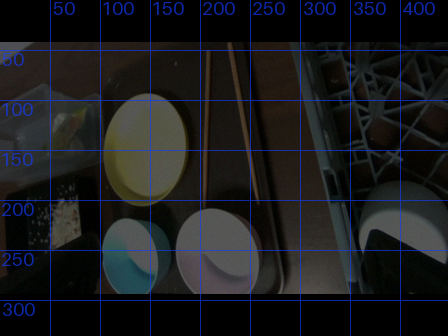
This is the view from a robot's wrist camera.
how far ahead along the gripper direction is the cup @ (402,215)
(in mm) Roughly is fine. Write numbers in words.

Ninety-one millimetres

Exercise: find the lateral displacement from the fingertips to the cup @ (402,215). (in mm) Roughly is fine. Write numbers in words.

Right one hundred thirty millimetres

